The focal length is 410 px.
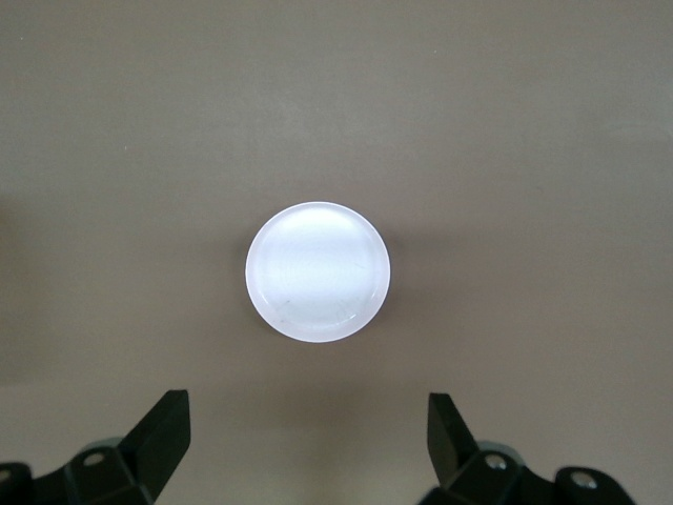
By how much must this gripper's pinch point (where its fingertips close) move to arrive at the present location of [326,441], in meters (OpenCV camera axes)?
(-0.007, 0.207, 0.415)

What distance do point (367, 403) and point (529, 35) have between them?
1.718ft

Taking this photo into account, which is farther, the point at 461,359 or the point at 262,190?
the point at 461,359

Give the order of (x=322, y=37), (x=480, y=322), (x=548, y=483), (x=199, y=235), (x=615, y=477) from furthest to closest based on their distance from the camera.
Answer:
(x=615, y=477), (x=480, y=322), (x=199, y=235), (x=322, y=37), (x=548, y=483)

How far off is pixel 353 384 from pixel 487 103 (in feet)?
1.347

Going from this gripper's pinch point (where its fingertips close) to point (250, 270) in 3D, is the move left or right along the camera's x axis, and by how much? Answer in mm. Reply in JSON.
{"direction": "left", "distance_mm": 102}

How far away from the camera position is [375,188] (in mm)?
523

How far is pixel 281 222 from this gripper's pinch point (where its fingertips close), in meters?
0.377

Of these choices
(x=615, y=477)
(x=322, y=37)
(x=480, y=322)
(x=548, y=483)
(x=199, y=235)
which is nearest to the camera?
(x=548, y=483)

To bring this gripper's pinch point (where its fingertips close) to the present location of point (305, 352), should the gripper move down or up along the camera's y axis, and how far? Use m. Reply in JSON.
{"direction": "down", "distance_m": 0.075}

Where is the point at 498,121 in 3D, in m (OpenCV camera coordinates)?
(0.203, -0.168, 0.514)

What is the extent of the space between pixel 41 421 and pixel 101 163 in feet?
1.202

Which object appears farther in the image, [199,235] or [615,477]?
[615,477]

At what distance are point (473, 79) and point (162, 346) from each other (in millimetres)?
533

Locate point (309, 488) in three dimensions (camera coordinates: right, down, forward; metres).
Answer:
(-0.043, 0.343, 0.590)

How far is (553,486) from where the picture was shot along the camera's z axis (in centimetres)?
10.0

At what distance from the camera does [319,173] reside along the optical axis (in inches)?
20.31

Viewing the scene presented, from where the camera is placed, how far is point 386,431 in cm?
58.0

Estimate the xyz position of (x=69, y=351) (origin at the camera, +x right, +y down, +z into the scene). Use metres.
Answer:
(-0.361, 0.131, 0.541)

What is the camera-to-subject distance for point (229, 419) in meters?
0.567

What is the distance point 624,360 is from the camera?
1.897ft

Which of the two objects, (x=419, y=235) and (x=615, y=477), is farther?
(x=615, y=477)

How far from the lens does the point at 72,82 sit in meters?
0.483

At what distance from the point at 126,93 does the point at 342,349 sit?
42.4 cm

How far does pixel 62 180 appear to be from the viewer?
0.503 meters

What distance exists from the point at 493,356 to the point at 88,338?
0.553 m

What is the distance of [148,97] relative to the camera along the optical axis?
1.609ft
